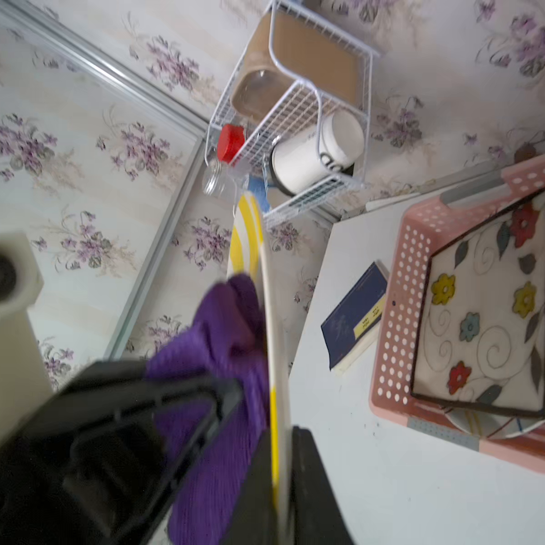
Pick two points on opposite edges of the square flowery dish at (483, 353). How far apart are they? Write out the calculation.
Actual size ≈ 21.4 cm
Edges: (479, 410), (495, 214)
Size in the image = sqrt((495 - 479)^2 + (410 - 214)^2) = 197 px
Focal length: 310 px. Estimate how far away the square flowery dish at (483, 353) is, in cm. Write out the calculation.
Depth = focal length * actual size / size in the image = 310 * 21.4 / 197 = 33.7 cm
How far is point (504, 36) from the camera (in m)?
0.365
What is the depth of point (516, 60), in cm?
38.0
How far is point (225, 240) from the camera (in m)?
0.745
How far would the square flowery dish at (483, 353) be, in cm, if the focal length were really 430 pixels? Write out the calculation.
Depth = focal length * actual size / size in the image = 430 * 21.4 / 197 = 46.7 cm
